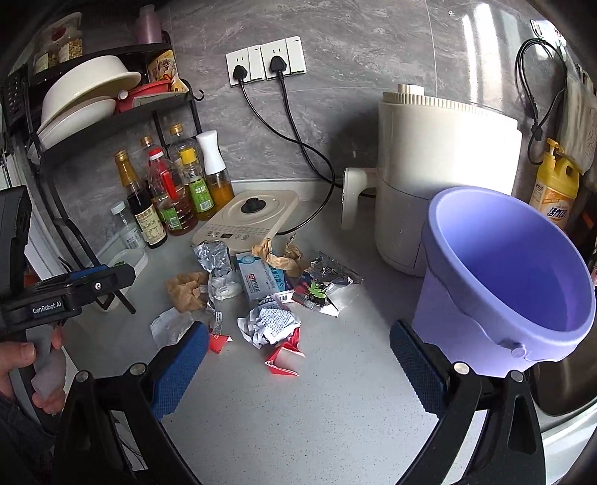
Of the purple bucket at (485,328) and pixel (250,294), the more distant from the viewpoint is pixel (250,294).
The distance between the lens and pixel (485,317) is 92 millimetres.
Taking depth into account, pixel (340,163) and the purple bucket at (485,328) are 452 millimetres apart.
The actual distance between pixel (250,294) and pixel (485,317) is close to 265 millimetres.
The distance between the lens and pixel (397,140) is 220 millimetres.
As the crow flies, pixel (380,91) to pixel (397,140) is 226 millimetres.
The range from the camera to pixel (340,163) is 472 millimetres.
